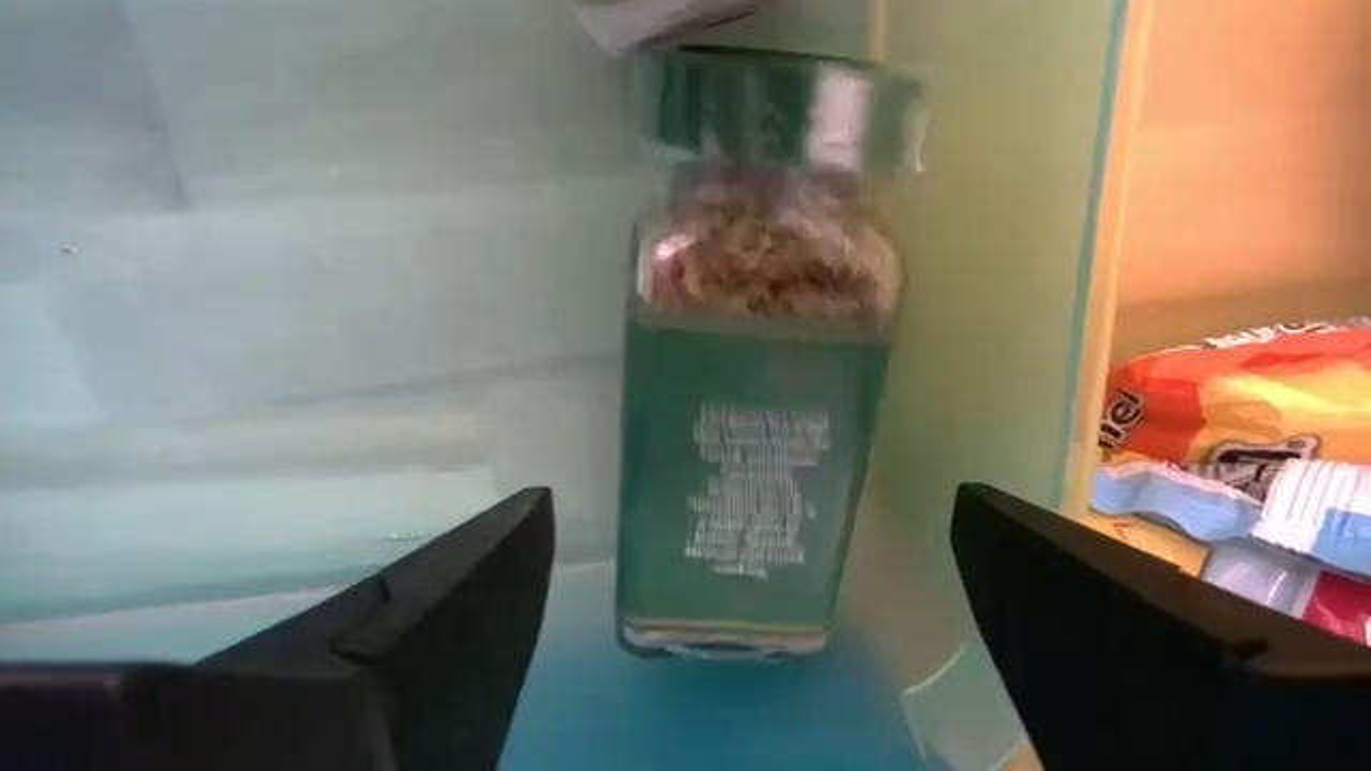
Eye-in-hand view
Estimate the physical length of the green-lidded jar at [763, 288] from the picture. [centimetres] Reply in plain English. -> I'd guess 10.4 centimeters.
What gripper opening do I need for the green-lidded jar at [763, 288]? [centimetres] Reply in plain English. -> It's about 4.1 centimeters across.
